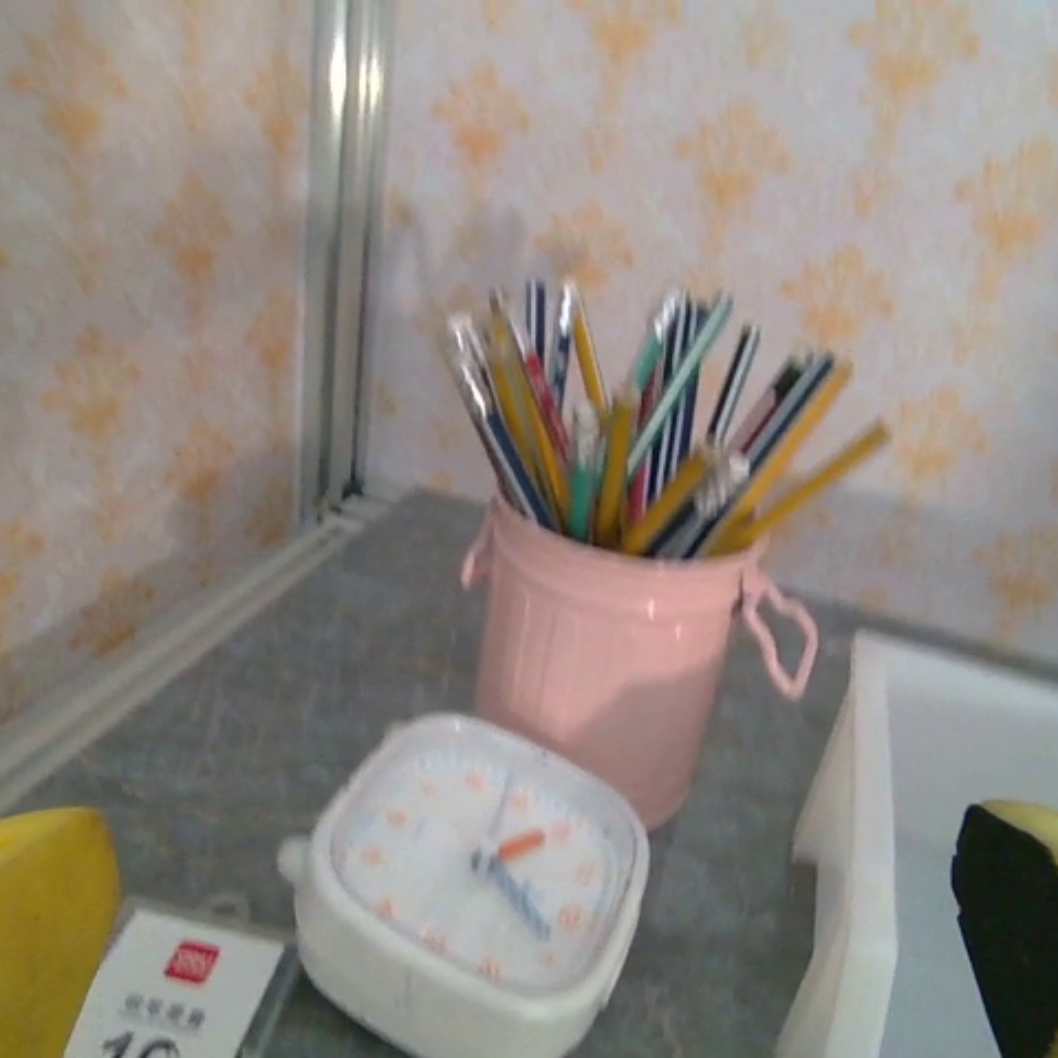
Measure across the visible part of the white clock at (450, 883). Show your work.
Physical size: about 9.0 cm
Opposite edges: (327, 810), (614, 982)
Apparent size = sqrt((614 - 327)^2 + (982 - 810)^2) = 335 px
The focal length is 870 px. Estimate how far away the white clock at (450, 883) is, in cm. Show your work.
Depth = focal length * physical size / apparent size = 870 * 9.0 / 335 = 23.4 cm
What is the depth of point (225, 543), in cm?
51.9
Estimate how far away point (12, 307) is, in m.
0.338
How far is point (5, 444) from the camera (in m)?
0.353
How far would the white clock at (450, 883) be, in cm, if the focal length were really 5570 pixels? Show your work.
Depth = focal length * physical size / apparent size = 5570 * 9.0 / 335 = 149.6 cm
